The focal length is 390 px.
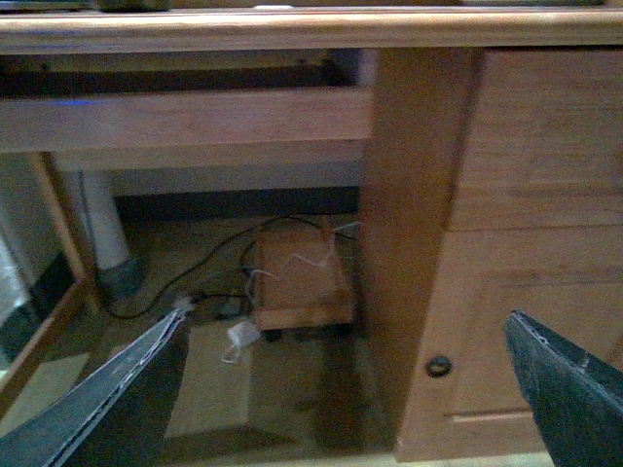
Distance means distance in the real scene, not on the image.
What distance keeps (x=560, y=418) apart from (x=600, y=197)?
1.400 feet

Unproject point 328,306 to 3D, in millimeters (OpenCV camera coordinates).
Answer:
(40, 164, 927)

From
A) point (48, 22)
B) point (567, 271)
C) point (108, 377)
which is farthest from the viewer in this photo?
point (567, 271)

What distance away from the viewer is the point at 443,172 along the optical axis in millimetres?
444

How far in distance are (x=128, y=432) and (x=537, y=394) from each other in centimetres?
8.9

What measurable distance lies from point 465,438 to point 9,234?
1.016 m

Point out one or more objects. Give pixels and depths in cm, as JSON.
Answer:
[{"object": "cupboard door", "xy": [546, 242], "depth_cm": 44.6}]

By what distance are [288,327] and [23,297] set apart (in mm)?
631

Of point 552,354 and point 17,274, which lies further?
point 17,274

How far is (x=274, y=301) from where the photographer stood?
3.228ft

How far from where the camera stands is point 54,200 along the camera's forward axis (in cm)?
90.3

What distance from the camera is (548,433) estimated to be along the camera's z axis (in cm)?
8.6

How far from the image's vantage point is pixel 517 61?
34.8 centimetres

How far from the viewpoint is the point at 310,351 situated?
93.6 cm

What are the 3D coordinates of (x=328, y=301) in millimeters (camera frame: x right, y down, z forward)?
(42, 160, 985)

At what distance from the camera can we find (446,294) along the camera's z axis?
495 mm

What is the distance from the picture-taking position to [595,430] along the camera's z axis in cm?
7.4
